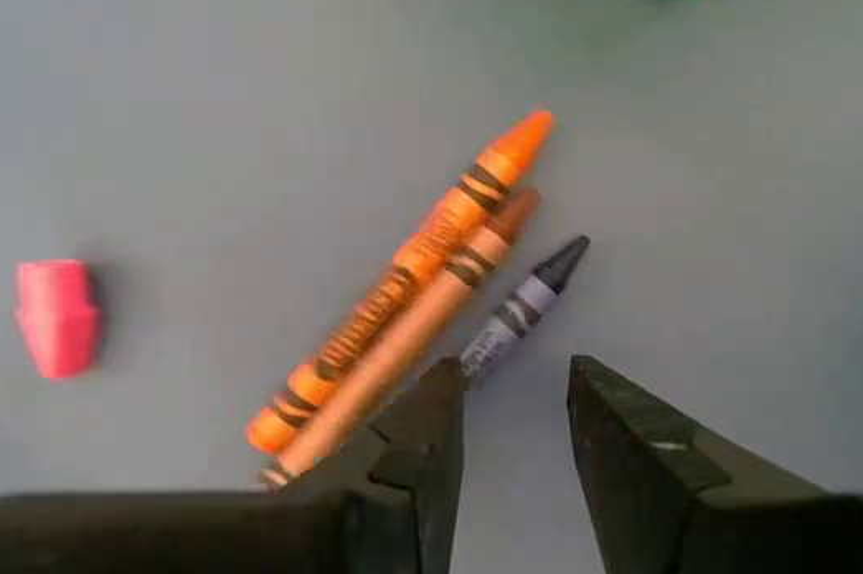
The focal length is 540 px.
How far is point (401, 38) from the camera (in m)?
0.115
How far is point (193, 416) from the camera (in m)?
0.121
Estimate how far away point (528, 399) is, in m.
0.119
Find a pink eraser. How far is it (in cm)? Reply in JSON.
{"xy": [58, 317], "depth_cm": 11.0}
